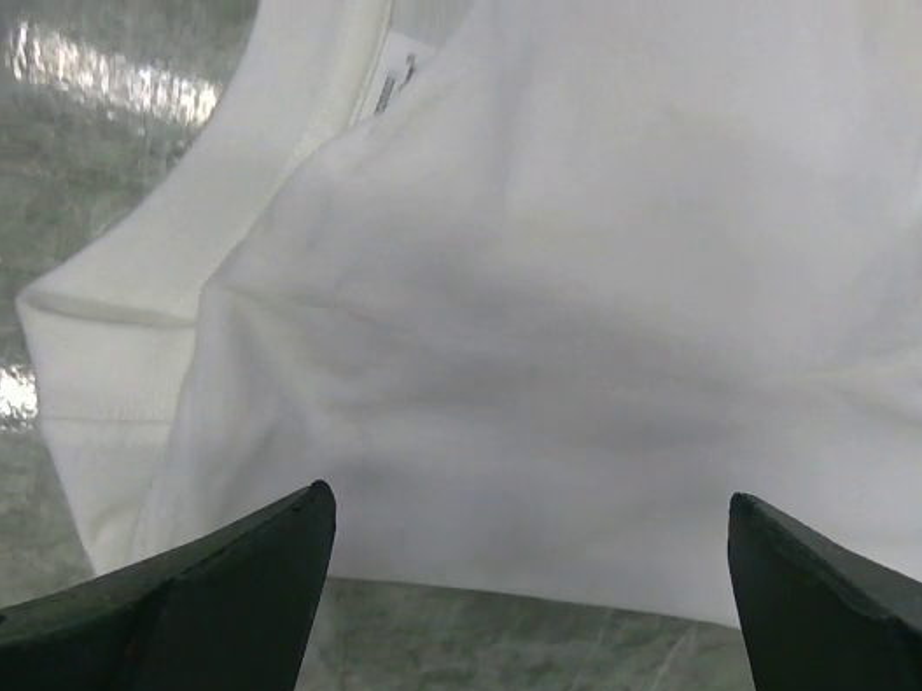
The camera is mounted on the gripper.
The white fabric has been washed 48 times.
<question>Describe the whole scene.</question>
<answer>A white piece of fabric, which looks like a garment, lies loosely folded and wrinkled on a shiny grey-green surface. Near the top, a small pale patch with dark print shows at an edge of the fabric. Two dark gripper fingers reach in from the bottom corners.</answer>
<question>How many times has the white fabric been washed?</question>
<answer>48 times</answer>
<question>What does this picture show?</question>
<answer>A wrinkled white piece of fabric on a grey-green surface, seen from above between two dark gripper fingers.</answer>
<question>How far should I advance the hand so its fingertips are level with the white cloth at (663, 315)? [cm] Don't use digits.</question>
<answer>seven centimetres</answer>
<question>Does the direction the gripper faces take it within 2.6 centimetres of the white cloth at (663, 315)? Answer yes or no.</question>
<answer>no</answer>
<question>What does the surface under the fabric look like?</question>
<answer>It is a mottled grey-green with some bright, shiny reflections.</answer>
